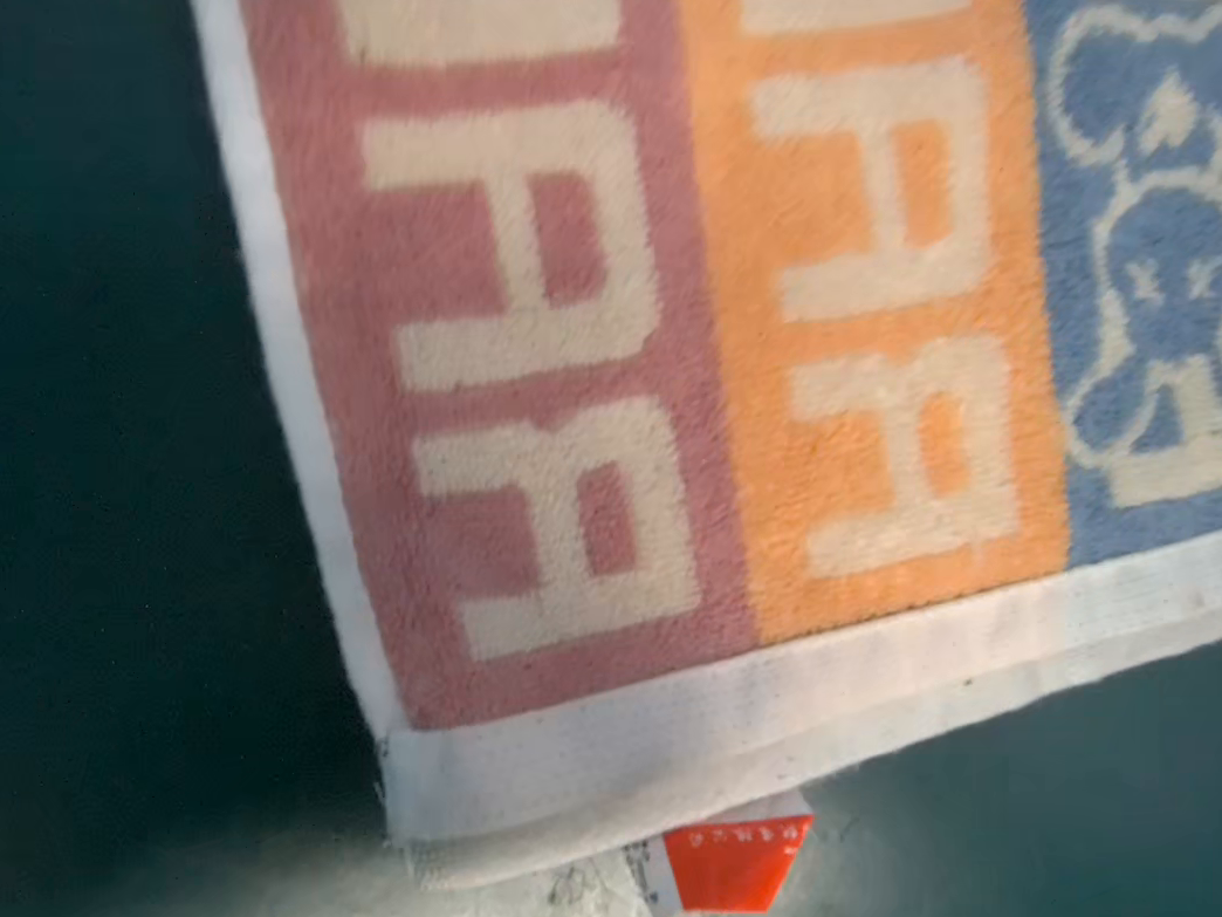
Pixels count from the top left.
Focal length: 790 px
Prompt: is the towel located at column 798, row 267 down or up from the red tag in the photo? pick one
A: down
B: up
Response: B: up

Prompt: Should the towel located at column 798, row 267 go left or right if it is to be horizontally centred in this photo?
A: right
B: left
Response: B: left

